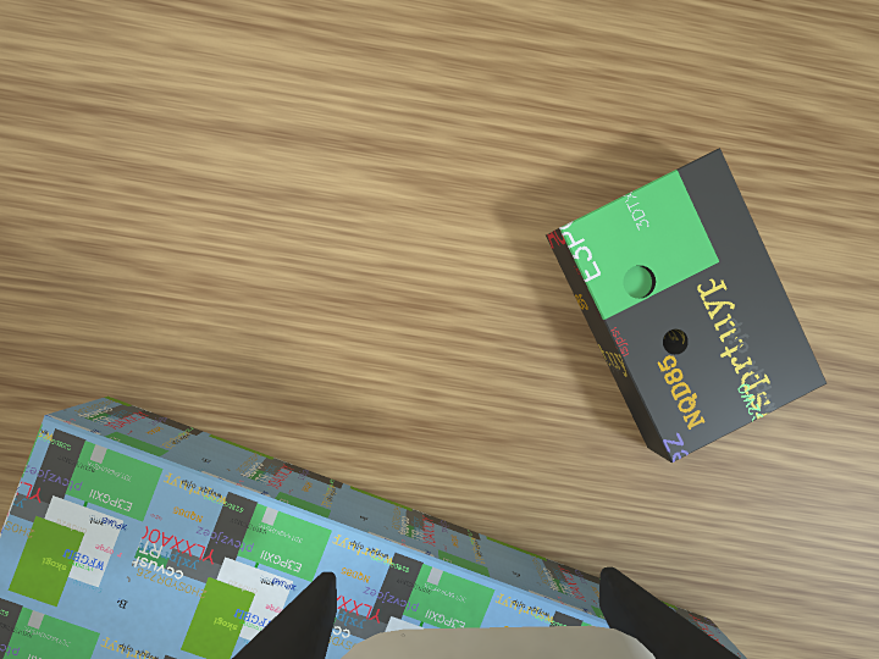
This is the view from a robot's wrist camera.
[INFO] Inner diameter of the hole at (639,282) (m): 0.011
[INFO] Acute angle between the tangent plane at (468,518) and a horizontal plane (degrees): 0
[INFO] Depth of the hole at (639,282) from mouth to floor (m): 0.003
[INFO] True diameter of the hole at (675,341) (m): 0.008
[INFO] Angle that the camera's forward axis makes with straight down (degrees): 4
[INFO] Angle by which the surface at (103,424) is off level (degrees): 90
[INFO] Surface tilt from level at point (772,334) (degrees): 0
